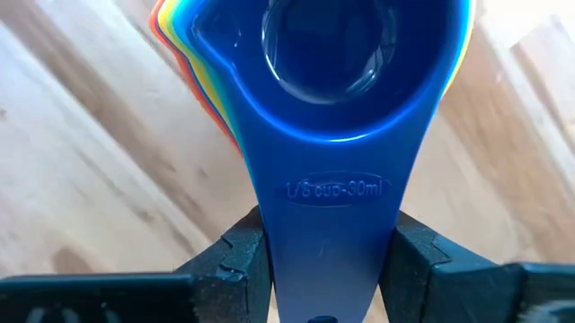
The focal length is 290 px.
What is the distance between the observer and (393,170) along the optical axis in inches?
2.81

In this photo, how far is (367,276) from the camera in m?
0.09

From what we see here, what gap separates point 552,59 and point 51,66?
9.41 inches

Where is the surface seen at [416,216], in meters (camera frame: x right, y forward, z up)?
(0.065, 0.154, -0.029)

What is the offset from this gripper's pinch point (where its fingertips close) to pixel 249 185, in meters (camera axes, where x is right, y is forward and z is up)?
(-0.032, 0.038, 0.007)

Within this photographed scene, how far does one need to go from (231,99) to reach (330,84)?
0.087 feet

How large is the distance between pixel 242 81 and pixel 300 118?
1.7 centimetres

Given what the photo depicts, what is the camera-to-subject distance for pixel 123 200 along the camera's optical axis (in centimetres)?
14.6

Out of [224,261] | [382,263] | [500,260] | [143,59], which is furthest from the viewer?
[500,260]

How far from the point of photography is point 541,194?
15.4 cm

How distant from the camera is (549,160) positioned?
5.94 inches

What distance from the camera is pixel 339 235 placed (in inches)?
3.11

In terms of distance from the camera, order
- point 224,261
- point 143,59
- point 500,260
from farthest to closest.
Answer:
point 500,260
point 143,59
point 224,261

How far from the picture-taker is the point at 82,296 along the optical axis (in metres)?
0.04

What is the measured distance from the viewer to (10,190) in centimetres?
14.3

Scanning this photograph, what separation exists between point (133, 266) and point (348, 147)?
14.2 cm

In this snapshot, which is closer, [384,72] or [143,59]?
[384,72]

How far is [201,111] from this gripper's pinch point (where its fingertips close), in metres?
0.07

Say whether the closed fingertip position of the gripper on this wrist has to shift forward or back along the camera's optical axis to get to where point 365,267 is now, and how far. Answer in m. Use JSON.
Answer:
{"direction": "back", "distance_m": 0.024}

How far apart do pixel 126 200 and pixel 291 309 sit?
0.10 meters

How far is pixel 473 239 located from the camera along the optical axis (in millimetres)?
158

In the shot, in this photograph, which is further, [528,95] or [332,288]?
[528,95]

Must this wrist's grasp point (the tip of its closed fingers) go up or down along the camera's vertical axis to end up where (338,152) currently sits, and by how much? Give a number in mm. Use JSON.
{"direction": "up", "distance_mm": 21}

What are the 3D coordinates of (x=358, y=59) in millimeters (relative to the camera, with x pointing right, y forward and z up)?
(17, 74, 26)

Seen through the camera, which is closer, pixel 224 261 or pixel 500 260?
pixel 224 261

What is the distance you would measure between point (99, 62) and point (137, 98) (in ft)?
0.07

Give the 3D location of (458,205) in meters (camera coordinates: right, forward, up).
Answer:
(0.088, 0.154, -0.023)
